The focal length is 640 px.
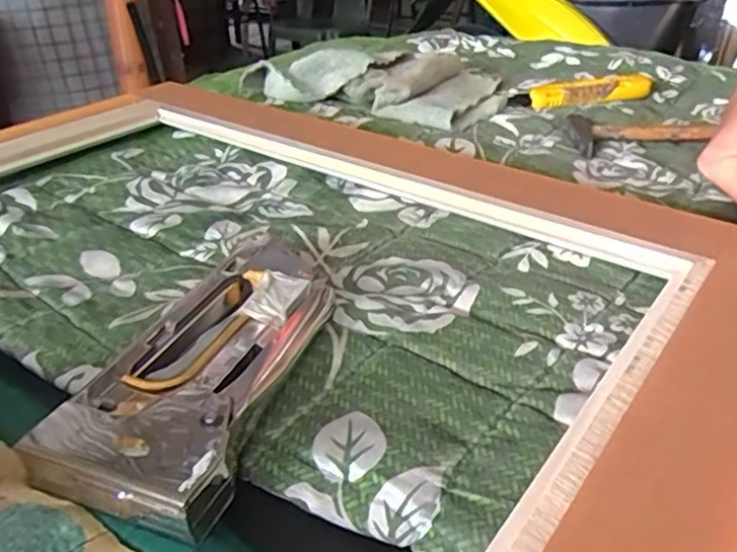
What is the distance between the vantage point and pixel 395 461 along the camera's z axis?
248mm

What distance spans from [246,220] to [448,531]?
282 mm

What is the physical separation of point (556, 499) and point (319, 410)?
0.109 metres

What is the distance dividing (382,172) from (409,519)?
27.5cm

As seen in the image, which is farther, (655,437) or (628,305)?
(628,305)

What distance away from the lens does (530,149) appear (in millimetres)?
542

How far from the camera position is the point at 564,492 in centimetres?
21.9

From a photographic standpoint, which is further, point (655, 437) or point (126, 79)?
point (126, 79)

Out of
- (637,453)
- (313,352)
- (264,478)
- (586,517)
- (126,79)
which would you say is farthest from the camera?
(126,79)

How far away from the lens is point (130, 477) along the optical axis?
223 millimetres

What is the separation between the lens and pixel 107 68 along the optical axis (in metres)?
2.495

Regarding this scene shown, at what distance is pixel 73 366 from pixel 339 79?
1.414ft

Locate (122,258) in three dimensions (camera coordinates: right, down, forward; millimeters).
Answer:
(-153, -11, 396)

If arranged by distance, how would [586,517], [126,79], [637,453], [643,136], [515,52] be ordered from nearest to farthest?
1. [586,517]
2. [637,453]
3. [643,136]
4. [515,52]
5. [126,79]

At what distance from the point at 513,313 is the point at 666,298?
0.250ft

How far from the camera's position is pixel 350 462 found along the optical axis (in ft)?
0.817

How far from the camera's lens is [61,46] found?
2.376 m

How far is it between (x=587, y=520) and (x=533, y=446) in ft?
0.154

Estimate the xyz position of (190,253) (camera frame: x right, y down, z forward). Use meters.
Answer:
(-0.114, -0.014, 0.406)

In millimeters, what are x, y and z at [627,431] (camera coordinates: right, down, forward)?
(98, 59, 240)

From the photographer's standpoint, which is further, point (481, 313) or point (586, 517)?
point (481, 313)

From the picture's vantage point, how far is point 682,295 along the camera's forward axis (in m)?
0.319

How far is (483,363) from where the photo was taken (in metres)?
0.301
